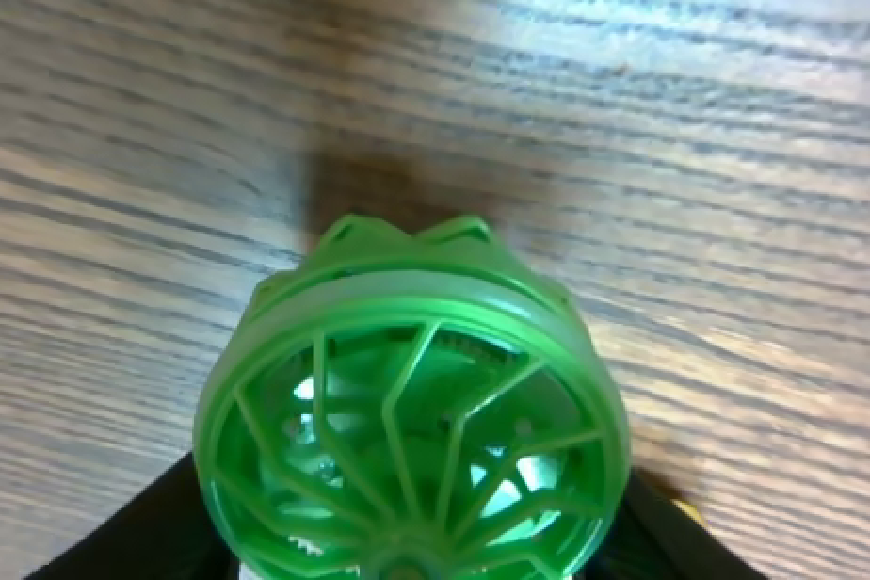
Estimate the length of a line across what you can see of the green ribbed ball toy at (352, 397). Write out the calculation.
True span: about 4.9 cm
Edges: (202, 397), (620, 397)
Span in pixels = 620 - 202 = 418 px
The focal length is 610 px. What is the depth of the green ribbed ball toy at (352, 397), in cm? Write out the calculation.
Depth = focal length * true span / span in pixels = 610 * 4.9 / 418 = 7.2 cm
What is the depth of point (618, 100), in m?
0.10
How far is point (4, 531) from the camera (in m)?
0.16
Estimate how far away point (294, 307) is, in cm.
7.3
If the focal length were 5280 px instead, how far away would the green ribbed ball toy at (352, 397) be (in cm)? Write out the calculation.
Depth = focal length * true span / span in pixels = 5280 * 4.9 / 418 = 61.9 cm
